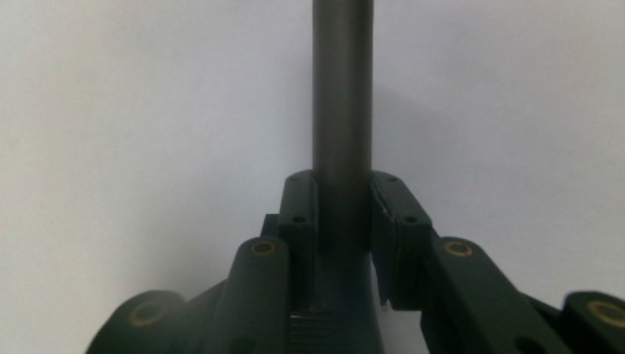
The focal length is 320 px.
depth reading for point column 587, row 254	127 millimetres
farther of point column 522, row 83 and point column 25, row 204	point column 25, row 204
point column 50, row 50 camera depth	199 millimetres
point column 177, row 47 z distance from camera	181 millimetres
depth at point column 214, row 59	175 millimetres
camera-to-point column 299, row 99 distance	162 millimetres
